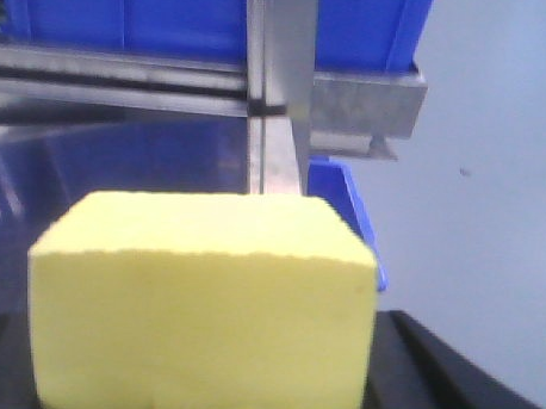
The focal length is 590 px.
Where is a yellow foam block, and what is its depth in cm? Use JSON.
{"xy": [200, 322], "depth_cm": 8.4}
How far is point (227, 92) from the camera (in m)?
0.621
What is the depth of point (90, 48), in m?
0.626
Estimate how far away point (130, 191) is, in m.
0.503
